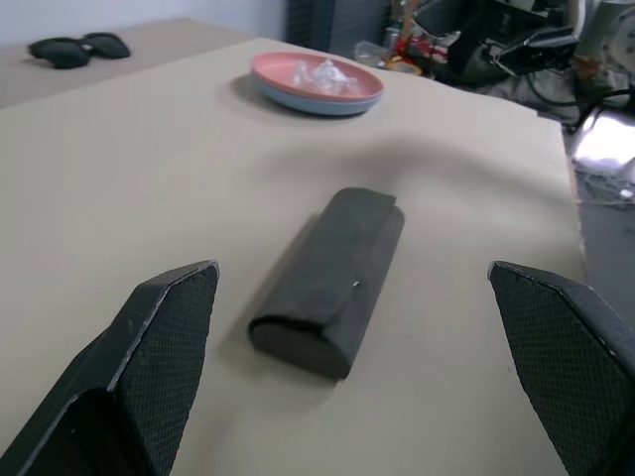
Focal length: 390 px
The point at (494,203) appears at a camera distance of 40.1 cm.
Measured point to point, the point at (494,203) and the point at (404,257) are 15.0 cm apart.
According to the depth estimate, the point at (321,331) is 19.9 cm from the camera.
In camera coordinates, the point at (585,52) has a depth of 30.9 cm.
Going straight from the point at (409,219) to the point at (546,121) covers 45.8 cm.
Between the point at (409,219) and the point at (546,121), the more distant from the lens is the point at (546,121).
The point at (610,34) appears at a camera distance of 30.2 cm.
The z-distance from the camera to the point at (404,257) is 31.3 cm.
